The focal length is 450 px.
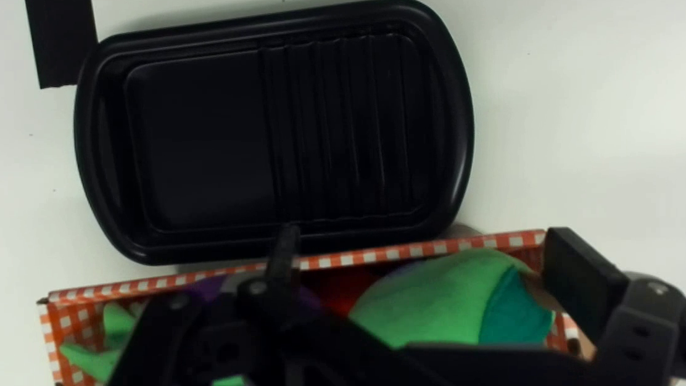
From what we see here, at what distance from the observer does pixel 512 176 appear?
0.308m

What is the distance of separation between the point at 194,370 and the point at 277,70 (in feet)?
0.784

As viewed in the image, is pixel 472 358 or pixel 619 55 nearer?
pixel 472 358

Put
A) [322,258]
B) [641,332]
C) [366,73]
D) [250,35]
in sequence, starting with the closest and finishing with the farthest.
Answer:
[641,332] → [322,258] → [250,35] → [366,73]

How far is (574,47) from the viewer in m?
0.291

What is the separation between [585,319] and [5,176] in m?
0.388

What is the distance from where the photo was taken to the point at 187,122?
0.319 metres

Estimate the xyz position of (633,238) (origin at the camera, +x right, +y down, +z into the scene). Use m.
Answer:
(0.194, 0.031, 0.309)

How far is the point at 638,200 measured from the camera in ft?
0.999

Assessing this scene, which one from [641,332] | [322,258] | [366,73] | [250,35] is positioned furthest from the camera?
[366,73]

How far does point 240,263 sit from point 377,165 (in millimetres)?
121

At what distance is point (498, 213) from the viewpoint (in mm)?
313

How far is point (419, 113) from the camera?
11.91 inches

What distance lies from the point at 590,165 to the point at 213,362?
0.915 ft

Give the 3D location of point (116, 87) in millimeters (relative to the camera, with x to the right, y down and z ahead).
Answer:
(-157, -73, 309)

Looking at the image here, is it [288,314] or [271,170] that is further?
[271,170]

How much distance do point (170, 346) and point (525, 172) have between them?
270mm

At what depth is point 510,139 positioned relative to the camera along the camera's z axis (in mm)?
304

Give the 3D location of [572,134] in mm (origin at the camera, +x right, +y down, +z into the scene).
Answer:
(151, -39, 300)

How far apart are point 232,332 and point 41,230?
30.7 cm

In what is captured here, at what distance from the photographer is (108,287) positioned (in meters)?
0.236

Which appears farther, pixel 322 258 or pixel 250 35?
pixel 250 35

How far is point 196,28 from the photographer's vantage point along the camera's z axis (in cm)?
28.3
